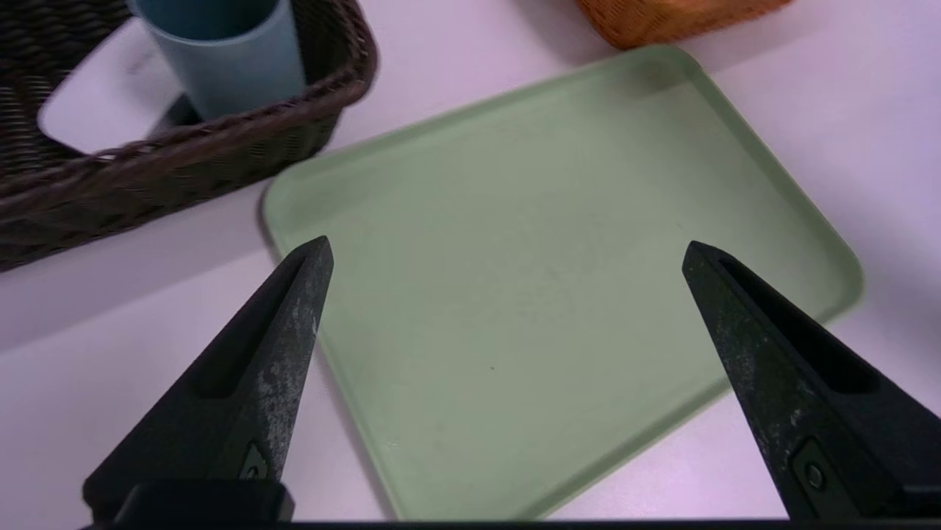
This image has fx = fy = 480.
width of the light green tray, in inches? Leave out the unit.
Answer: 10.8
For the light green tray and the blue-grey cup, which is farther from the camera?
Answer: light green tray
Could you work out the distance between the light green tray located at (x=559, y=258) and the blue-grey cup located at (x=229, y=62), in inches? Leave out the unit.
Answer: 9.1
